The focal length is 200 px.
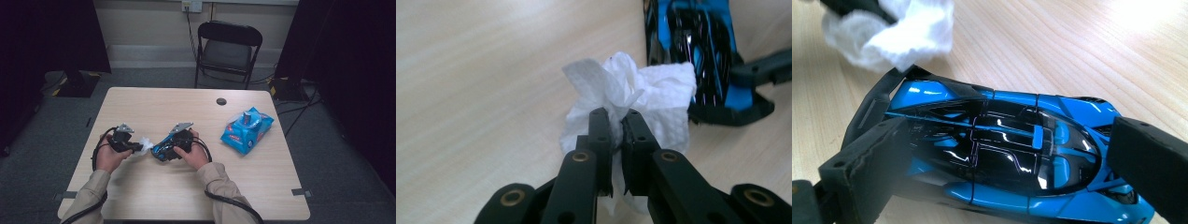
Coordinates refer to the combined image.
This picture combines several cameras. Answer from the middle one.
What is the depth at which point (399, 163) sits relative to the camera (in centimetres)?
12.0

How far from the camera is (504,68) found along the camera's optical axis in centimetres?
15.1

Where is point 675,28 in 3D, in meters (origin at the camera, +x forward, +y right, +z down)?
(0.144, 0.058, -0.060)

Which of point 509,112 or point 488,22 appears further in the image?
point 488,22

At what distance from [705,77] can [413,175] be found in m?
0.189

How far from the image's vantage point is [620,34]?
0.175m

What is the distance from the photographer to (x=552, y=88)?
14.9 centimetres

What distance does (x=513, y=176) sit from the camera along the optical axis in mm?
124

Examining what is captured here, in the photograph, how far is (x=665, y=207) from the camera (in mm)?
62

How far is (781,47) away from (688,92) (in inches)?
6.47

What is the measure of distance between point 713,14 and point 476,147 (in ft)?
0.612

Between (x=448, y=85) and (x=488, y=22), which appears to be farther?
(x=488, y=22)

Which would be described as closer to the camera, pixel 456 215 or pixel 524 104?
pixel 456 215

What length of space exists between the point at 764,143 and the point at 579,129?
14.1 centimetres

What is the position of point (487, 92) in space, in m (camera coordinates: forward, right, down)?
(0.143, -0.075, -0.014)

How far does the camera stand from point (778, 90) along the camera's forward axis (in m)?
0.168

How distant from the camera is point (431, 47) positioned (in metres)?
0.152
